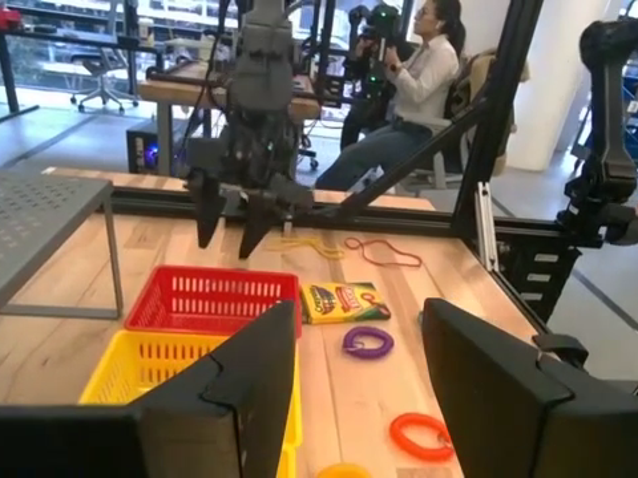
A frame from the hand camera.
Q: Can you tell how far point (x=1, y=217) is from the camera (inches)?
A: 12.5 in
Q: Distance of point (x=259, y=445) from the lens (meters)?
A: 0.069 m
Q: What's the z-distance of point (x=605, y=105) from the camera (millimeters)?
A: 690 mm
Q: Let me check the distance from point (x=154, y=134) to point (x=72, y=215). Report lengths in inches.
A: 90.6 in
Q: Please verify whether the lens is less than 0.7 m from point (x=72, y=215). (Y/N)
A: Y
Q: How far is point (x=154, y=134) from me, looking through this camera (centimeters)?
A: 243.6 cm
